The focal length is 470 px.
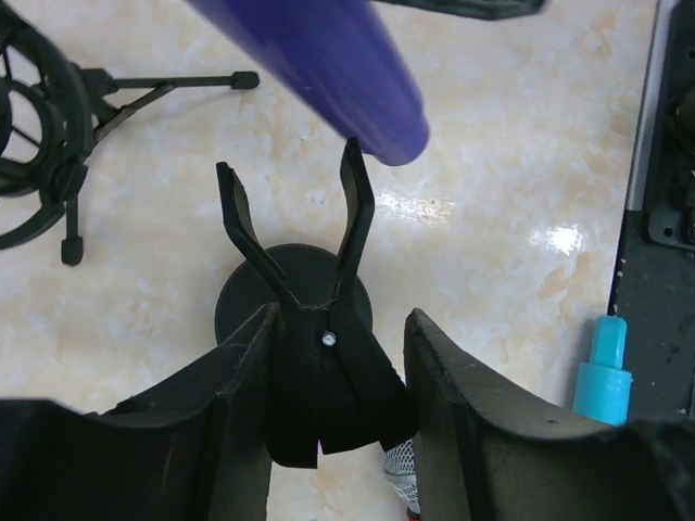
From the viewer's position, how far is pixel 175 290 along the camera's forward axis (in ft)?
1.14

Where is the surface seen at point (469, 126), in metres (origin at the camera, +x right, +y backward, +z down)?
(0.094, -0.362, -0.103)

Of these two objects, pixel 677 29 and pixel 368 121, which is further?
pixel 677 29

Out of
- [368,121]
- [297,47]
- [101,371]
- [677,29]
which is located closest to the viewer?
[297,47]

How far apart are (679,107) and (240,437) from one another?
0.40 metres

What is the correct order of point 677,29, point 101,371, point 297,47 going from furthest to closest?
point 677,29 > point 101,371 > point 297,47

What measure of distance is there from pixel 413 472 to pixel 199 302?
18.9 cm

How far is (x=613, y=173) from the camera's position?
0.36 meters

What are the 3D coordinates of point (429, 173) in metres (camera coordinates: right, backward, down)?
(0.062, -0.357, -0.066)

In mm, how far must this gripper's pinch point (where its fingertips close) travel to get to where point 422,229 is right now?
215

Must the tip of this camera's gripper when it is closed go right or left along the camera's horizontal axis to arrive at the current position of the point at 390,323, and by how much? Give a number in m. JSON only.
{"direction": "right", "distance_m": 0.033}

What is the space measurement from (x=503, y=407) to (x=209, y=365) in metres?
0.06

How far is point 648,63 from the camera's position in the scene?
0.37 meters

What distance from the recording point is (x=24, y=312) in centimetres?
34.4

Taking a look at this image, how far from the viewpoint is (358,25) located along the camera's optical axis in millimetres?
110

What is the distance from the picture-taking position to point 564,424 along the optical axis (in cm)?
6.2

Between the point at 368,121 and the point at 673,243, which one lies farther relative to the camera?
the point at 673,243

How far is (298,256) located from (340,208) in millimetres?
53

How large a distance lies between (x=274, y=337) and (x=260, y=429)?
2.5 centimetres

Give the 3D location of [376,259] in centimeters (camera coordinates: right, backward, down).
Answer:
(2.1, -34.9, 0.0)

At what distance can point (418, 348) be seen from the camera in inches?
4.63

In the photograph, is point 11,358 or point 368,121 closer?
point 368,121

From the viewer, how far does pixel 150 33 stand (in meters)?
0.37

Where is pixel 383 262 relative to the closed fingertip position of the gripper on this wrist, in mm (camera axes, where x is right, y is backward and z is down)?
(29, -200, -18)

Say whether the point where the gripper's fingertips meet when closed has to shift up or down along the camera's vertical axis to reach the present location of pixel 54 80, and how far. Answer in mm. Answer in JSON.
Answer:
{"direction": "up", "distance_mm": 91}

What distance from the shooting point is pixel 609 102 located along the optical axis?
36.4 cm

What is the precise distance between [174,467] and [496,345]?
12.51 inches
